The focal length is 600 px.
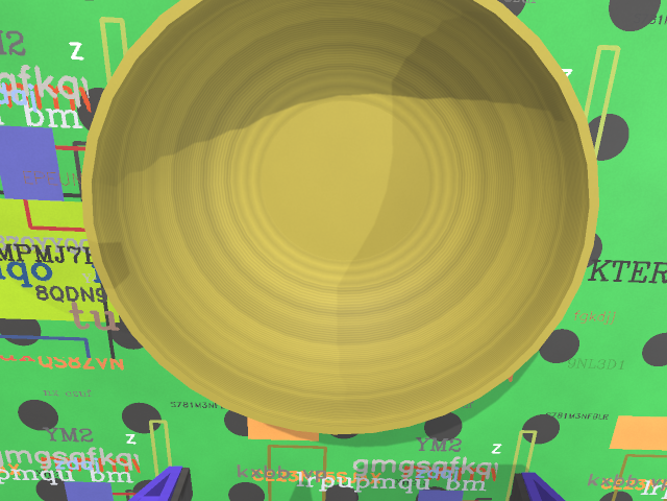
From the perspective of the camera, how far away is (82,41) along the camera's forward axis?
0.216 metres

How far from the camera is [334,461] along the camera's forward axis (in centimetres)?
29.3

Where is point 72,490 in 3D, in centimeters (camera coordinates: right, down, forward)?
(-12.9, 11.9, 30.5)

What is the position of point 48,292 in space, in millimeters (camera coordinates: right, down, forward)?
(-120, 18, 258)

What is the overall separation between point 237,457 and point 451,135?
7.30 inches

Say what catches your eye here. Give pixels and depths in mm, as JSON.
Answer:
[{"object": "bowl", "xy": [340, 204], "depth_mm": 233}]

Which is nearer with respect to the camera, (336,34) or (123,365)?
(336,34)

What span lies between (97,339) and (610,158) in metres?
0.227

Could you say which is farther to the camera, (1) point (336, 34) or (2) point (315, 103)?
(2) point (315, 103)

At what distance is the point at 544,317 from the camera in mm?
199

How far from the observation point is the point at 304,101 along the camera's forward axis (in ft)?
0.712

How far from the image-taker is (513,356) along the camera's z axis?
0.205 meters

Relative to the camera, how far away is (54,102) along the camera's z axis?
225 millimetres

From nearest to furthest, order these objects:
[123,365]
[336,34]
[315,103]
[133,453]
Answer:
[336,34]
[315,103]
[123,365]
[133,453]

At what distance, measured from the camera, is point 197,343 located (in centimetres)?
21.9

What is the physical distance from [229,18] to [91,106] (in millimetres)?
77

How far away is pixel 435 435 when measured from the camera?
285mm

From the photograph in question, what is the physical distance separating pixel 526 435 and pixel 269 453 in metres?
0.125
